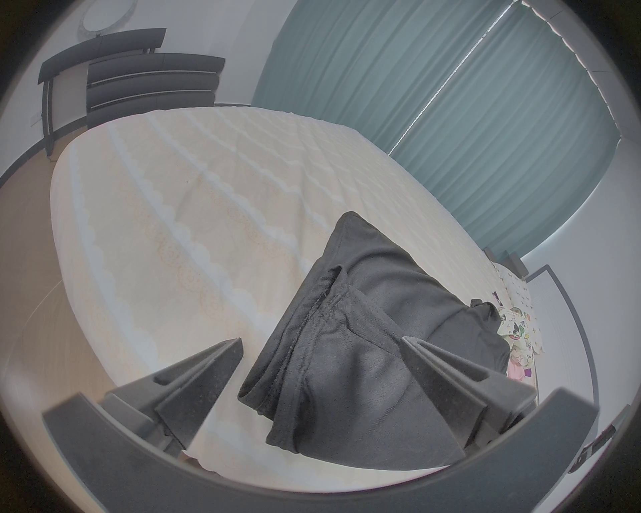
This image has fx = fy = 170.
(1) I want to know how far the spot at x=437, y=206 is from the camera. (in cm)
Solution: ~87.9 cm
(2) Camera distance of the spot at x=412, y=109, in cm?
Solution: ~103.2 cm
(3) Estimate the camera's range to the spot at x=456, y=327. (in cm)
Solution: ~24.1 cm
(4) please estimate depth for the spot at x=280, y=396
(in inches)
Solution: ~3.8 in
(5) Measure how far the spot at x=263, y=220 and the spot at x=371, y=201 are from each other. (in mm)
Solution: ~260 mm
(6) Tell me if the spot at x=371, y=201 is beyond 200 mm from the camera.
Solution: Yes
